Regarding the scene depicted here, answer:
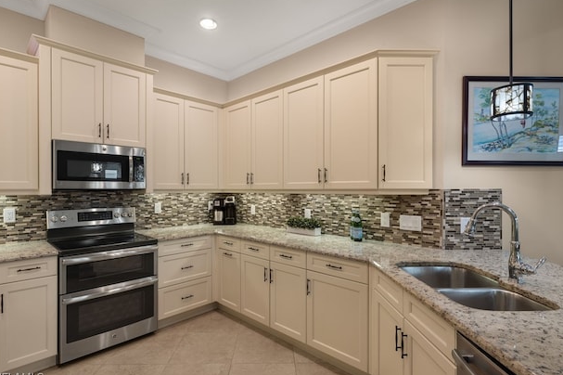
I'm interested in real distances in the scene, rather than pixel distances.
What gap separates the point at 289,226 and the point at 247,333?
3.78 feet

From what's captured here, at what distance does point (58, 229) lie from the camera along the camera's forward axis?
2522 millimetres

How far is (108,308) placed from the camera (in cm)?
238

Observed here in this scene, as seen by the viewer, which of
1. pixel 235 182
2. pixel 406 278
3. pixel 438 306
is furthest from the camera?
pixel 235 182

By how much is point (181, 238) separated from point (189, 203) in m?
0.80

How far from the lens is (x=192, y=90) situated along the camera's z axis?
12.0 feet

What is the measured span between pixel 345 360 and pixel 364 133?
70.5 inches

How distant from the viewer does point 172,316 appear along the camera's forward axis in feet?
9.56

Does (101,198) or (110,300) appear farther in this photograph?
(101,198)

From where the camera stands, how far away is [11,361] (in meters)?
1.96

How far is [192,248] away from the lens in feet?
10.0

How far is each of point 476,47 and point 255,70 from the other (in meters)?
2.40

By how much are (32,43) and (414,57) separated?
10.3 ft

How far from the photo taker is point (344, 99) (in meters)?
2.46

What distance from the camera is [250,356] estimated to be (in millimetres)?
2378

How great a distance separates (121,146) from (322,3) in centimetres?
227

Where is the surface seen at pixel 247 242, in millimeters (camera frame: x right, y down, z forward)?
(-358, 577, 2891)

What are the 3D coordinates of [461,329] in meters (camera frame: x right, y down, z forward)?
(0.66, 0.52, 1.02)

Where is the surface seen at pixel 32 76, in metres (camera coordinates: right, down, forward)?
(-2.04, -0.91, 2.27)

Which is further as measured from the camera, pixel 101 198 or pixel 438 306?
pixel 101 198

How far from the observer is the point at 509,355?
0.82m

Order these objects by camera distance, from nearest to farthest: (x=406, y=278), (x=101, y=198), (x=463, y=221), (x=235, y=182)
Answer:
(x=406, y=278) → (x=463, y=221) → (x=101, y=198) → (x=235, y=182)

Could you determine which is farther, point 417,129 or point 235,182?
point 235,182
